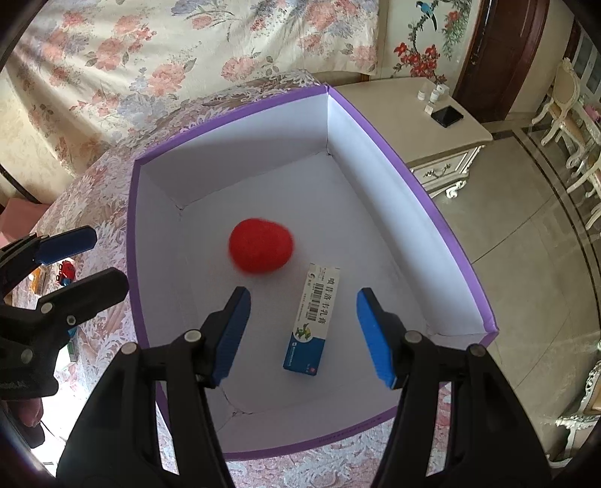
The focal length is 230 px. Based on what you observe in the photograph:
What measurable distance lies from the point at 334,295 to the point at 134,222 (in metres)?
0.204

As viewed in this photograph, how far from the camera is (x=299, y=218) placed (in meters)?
0.280

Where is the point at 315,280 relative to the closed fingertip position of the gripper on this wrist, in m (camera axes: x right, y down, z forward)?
(0.010, 0.009, 0.094)

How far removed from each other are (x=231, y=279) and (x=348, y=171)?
0.636 ft

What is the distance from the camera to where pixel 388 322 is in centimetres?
8.8

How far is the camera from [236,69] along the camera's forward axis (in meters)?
0.564

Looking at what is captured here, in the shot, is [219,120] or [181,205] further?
[181,205]

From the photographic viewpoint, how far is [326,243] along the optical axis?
265 millimetres

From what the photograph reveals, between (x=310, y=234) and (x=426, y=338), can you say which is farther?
(x=310, y=234)

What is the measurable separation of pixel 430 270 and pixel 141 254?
25.9 centimetres

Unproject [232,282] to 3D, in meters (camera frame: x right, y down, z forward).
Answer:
(-0.082, 0.055, 0.251)

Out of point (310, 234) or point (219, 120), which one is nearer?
point (219, 120)

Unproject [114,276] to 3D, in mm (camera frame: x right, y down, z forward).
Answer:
(-91, 21, 82)

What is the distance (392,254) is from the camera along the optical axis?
25.1cm

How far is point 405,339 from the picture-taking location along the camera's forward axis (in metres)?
0.074

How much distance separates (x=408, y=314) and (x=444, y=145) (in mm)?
650

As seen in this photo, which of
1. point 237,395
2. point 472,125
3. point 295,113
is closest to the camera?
point 237,395

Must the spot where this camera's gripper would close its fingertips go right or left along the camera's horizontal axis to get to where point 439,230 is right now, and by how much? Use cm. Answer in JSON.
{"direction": "right", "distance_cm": 10.0}

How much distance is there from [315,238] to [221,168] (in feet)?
0.481

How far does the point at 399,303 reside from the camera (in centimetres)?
23.0

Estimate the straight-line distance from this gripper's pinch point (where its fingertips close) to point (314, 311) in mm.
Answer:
90

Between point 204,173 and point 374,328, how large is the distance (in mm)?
263

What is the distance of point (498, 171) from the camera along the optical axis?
1.109m

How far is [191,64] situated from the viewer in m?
0.486

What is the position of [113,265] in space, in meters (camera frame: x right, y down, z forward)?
(-0.311, 0.052, 0.280)

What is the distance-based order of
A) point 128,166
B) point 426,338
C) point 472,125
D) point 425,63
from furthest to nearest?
point 425,63 → point 472,125 → point 128,166 → point 426,338

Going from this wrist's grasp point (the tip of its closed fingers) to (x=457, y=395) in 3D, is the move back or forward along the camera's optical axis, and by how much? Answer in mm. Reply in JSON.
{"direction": "back", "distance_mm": 76}
